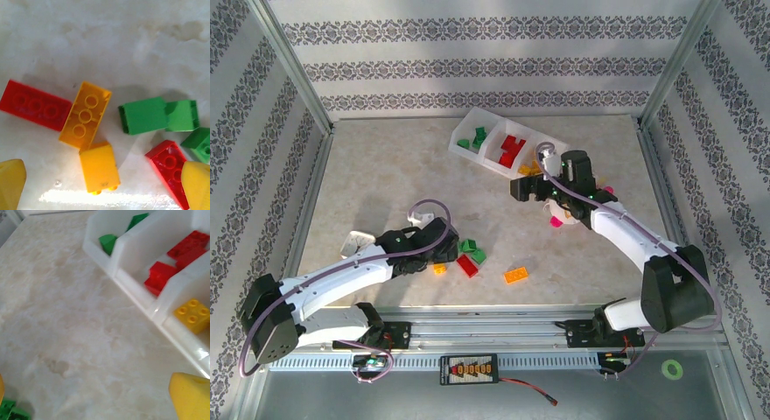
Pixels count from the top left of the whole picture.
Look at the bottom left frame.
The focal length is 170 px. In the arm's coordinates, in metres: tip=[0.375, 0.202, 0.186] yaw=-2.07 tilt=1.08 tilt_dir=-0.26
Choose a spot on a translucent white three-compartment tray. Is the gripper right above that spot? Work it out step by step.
Translucent white three-compartment tray: at (129, 282)
Going straight down, the gripper lands at: (139, 408)
Gap right in the picture ≈ 0.022 m, ignoring height (the point only appears left of the landing spot because of the viewpoint)
Gap up in the picture ≈ 0.175 m
Picture right, in the arm's axes = (cos(yaw), sin(yaw)) = (cos(-2.07), sin(-2.07)) = (-0.479, -0.878)
Picture up, in the arm's axes = (-sin(yaw), cos(yaw)) = (0.878, -0.479)
Move = gap right × picture right + gap up × picture up = 0.022 × (-0.479, -0.878) + 0.175 × (0.878, -0.479) = (0.143, -0.103) m
New position = tip + move = (0.375, 0.202) + (0.143, -0.103) = (0.518, 0.099) m
Length of the move = √(0.143² + (-0.103)²) = 0.176 m
Lined up (within 0.02 m)? 0.176 ≥ 0.02, so no
